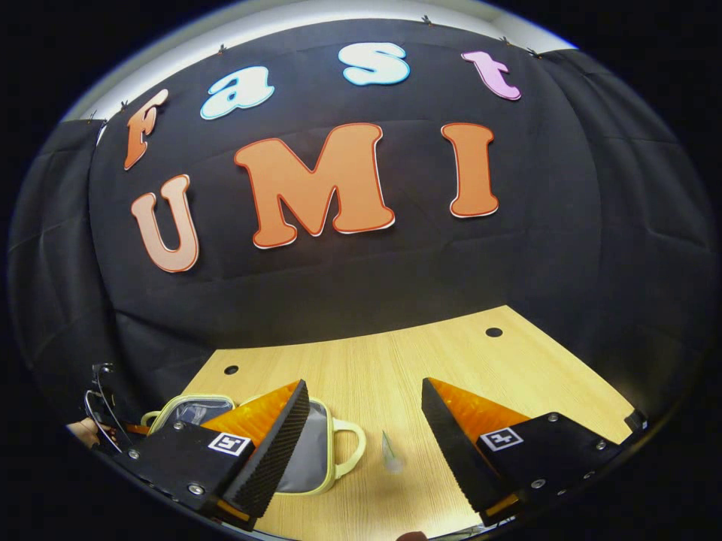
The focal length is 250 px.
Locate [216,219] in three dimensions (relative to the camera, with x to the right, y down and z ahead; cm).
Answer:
(-37.2, -15.2, 53.2)

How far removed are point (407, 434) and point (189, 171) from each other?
0.87 metres

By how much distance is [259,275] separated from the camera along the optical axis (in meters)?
0.61

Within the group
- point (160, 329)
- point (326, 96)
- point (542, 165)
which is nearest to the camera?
point (326, 96)

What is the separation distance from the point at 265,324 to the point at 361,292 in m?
0.32

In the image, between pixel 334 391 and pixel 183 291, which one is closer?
pixel 334 391

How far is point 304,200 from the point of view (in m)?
0.54

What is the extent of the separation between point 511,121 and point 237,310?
1.06 meters

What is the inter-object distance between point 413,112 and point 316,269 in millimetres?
529

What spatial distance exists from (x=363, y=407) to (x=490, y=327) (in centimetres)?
48.2

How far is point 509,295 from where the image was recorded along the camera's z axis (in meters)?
0.73

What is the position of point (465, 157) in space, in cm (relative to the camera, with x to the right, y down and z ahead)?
(26.9, -33.4, 51.8)

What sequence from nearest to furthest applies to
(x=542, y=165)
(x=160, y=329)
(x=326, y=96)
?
(x=326, y=96)
(x=542, y=165)
(x=160, y=329)

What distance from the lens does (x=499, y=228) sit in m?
0.62

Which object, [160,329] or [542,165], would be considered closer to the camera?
[542,165]

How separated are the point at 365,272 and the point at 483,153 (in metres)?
0.50

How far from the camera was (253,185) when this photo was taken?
50.6 cm

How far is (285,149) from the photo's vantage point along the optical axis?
47.7 cm

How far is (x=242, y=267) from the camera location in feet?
1.97

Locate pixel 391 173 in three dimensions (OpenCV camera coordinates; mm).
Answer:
(73, -263, 527)

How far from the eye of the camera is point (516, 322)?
2.145ft

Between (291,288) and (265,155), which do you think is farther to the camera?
(291,288)

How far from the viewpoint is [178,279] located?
0.58 m
